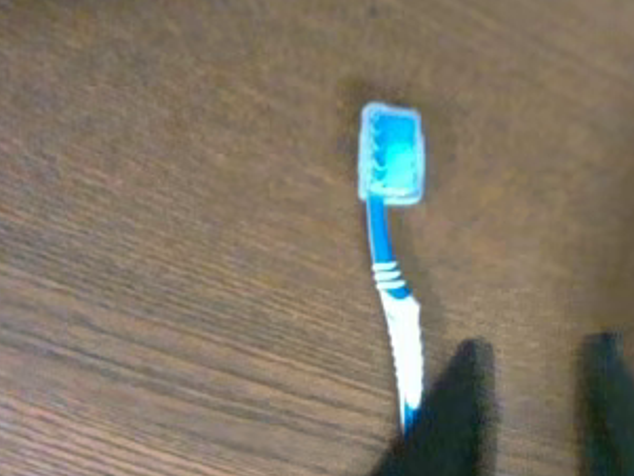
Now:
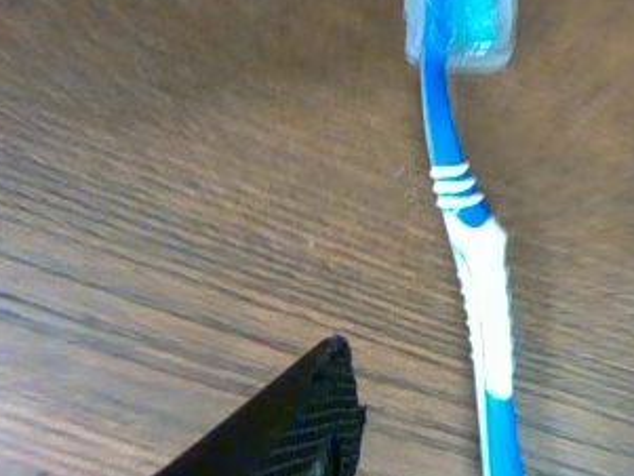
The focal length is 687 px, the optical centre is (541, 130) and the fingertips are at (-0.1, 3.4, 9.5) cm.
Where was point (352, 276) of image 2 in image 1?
[321, 337]
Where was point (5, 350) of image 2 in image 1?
[88, 392]
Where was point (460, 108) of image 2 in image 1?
[391, 229]
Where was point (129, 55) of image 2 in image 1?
[183, 199]
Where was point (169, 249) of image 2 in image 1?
[202, 322]
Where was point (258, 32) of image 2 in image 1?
[265, 184]
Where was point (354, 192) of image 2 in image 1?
[323, 284]
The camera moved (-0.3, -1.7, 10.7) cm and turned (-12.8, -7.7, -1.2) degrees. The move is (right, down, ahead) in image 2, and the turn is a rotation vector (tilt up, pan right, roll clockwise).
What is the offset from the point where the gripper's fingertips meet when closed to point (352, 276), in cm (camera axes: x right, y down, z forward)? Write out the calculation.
Same point in image 1: (321, 337)
Lens distortion: small
With the camera's turn undone = (321, 337) rotated by (12.8, 7.7, 1.2) degrees = (424, 170)
Shift in y = 170 - 276 = -106 px
Pixels from centre = 170 - 130 = 40 px
Depth = (focal length * move down - pixels from centre * move ahead) / shift = (687 * (-1.7) - 40 * 10.7) / (-106) = (-1167.9 - 428) / (-106) = -1595.9 / (-106) = 15.1 cm
Right of the camera = (x - centre x) * depth / focal length = (352 - 541) * 15.1 / 687 = -4.2 cm
Down from the camera = (y - centre y) * depth / focal length = (276 - 130) * 15.1 / 687 = 3.2 cm
From the fingertips = (right, down, depth) - fingertips = (-4.2, 3.2, 15.1) - (-0.1, 3.4, 9.5) = (-4.1, -0.2, 5.6) cm
Between the fingers? no
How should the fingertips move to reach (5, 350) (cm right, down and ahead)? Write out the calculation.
Same point in image 1: (88, 392)
Lens distortion: small
With the camera's turn undone = (88, 392) rotated by (12.8, 7.7, 1.2) degrees = (227, 208)
Shift in x = 227 - 5 = 222 px
Pixels from centre = 227 - 541 = -314 px
Depth = (focal length * move right - pixels from centre * move ahead) / shift = (687 * (-0.3) - (-314) * 10.7) / 222 = (-206.1 - (-3359.8)) / 222 = 3153.7 / 222 = 14.2 cm
Right of the camera ≈ -11.3 cm
Down from the camera ≈ 4.6 cm
From the fingertips = (right, down, depth) - fingertips = (-11.3, 4.6, 14.2) - (-0.1, 3.4, 9.5) = (-11.2, 1.2, 4.7) cm
Between the fingers? no
